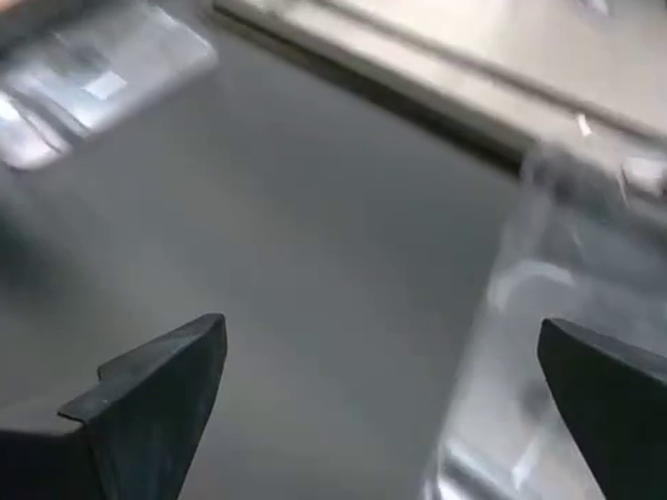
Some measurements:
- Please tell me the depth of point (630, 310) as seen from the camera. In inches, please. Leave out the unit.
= 10.9
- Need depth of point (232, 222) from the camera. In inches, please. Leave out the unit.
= 13.9
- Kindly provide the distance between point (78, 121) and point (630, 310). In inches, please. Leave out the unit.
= 19.2
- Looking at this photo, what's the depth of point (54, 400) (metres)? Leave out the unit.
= 0.064
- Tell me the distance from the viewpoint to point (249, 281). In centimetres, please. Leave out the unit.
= 32.2
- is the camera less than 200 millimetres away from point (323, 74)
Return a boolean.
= false
